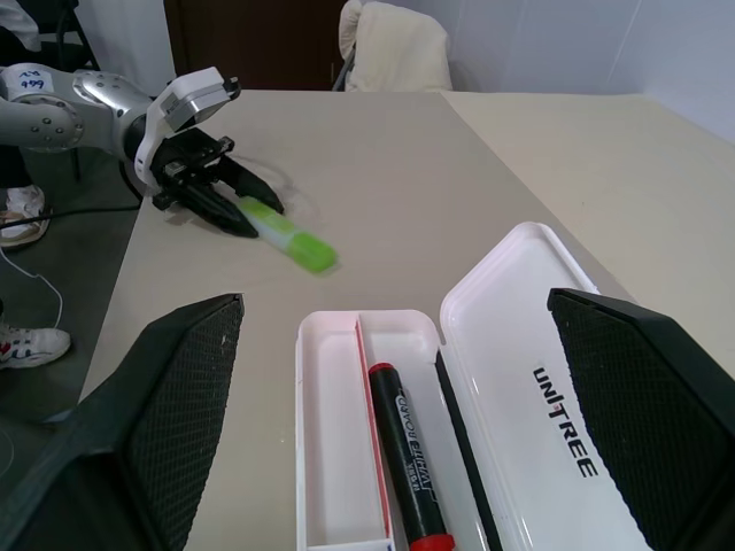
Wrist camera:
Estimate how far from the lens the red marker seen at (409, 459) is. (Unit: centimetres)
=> 22.0
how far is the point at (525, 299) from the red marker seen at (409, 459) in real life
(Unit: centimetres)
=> 10.2
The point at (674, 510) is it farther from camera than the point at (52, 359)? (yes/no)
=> No
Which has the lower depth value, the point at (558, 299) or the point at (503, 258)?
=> point at (558, 299)
